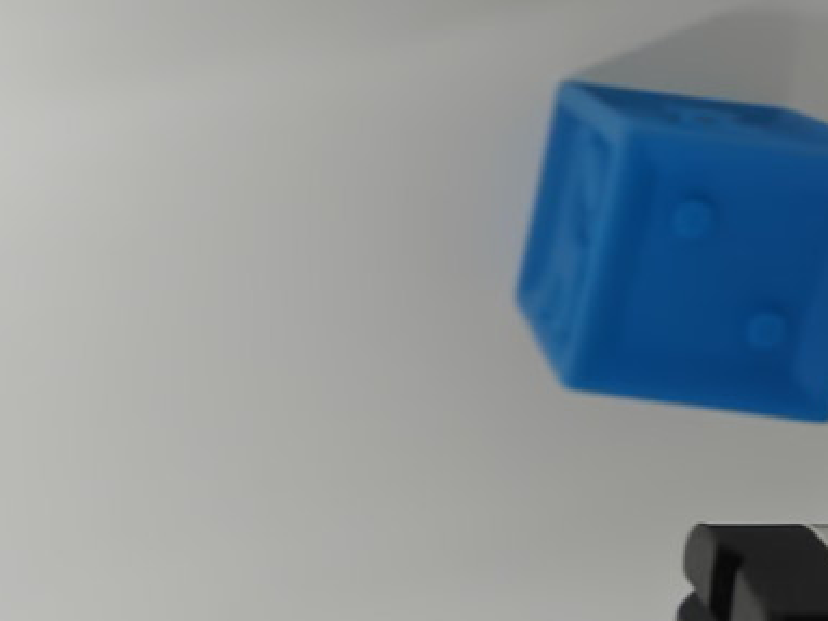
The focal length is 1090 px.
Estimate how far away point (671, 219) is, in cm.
20.7
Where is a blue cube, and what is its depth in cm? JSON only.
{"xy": [708, 245], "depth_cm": 20.9}
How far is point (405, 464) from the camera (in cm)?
27.9
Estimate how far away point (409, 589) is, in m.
0.29
